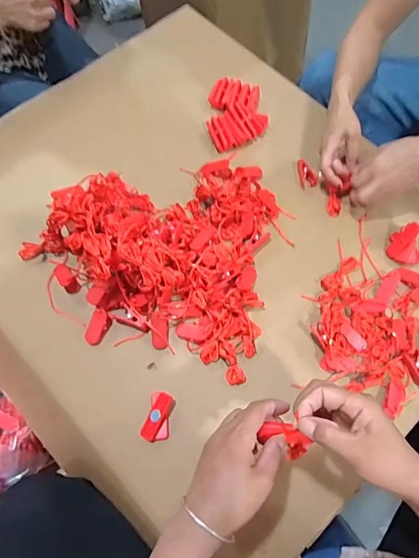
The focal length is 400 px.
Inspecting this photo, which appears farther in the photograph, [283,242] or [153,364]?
[283,242]

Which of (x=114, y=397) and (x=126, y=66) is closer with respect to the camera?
(x=114, y=397)

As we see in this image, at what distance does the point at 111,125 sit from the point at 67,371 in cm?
41.4

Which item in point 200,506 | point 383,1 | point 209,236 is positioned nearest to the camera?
point 200,506

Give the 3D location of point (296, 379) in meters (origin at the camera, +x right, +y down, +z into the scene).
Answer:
(0.120, 0.138, 0.517)

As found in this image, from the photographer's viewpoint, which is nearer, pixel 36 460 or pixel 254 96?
pixel 36 460

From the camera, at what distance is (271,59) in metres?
1.098

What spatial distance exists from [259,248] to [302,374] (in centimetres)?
19.8

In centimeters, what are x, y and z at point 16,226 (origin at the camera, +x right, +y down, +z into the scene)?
(-28.5, -7.3, 65.1)

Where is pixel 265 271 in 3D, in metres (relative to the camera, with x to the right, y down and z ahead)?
(0.085, -0.008, 0.584)

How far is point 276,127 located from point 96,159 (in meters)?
0.305

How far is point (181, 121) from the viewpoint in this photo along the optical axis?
0.729 metres

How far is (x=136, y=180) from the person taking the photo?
0.686 m

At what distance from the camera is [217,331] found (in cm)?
53.2

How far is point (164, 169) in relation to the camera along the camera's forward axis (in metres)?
0.697

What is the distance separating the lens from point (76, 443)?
0.535 m

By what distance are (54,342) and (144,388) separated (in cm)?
14.3

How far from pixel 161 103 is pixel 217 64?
0.142 meters

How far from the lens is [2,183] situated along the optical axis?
680 millimetres

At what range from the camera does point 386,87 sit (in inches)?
29.23

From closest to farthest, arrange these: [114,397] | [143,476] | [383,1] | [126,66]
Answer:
[143,476] → [114,397] → [383,1] → [126,66]

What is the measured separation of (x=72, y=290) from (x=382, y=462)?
0.473 m

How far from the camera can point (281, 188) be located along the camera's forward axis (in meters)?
0.657
